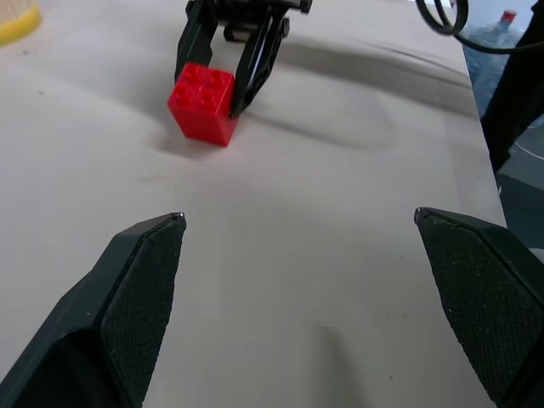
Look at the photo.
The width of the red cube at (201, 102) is 0.036 m.
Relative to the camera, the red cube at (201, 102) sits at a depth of 0.197 m.
